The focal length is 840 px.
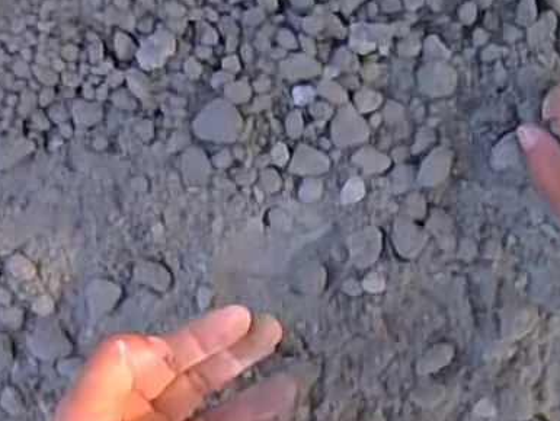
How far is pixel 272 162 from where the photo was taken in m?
0.488

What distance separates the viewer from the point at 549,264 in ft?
1.615

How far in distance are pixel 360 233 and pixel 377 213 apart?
16 mm

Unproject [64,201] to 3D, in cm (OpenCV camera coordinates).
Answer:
(-12.6, -0.5, 48.5)

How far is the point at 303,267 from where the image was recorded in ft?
1.614

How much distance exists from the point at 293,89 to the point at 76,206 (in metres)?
0.143

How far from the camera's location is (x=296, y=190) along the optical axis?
0.496m

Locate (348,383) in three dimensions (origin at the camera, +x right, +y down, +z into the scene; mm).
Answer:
(39, 100, 478)

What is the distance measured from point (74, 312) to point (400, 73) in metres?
0.237

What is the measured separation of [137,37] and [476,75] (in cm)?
19.9

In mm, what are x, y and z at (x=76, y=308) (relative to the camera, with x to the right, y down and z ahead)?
(-120, 57, 485)

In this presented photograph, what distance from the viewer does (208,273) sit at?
1.595 ft

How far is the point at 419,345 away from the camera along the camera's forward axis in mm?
479

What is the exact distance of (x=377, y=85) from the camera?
50.4 cm

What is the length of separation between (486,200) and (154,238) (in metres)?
0.195

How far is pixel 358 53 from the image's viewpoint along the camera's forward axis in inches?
19.56

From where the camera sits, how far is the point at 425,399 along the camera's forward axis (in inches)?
18.57

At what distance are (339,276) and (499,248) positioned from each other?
93mm
